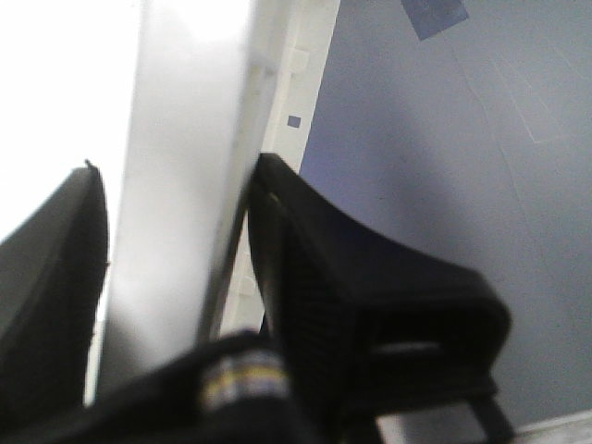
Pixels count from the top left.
Input: The spot at (115, 342) — depth?
(1) 9 centimetres
(2) 4 centimetres
Output: (1)
Input: Please report the distance between the lens and the spot at (140, 42).
(1) 4 centimetres
(2) 8 centimetres
Output: (2)
Input: How far into the scene is the spot at (160, 73), counting from the camera?
(1) 5 centimetres
(2) 15 centimetres
(3) 26 centimetres
(4) 8 centimetres
Output: (4)
Input: Is the spot at (73, 62) further away from the camera than the spot at (187, 245)?
(1) No
(2) Yes
Output: (2)
Input: Give the depth of the spot at (92, 300) relative to the camera.
(1) 3 centimetres
(2) 5 centimetres
(3) 1 centimetre
(4) 10 centimetres
Output: (4)
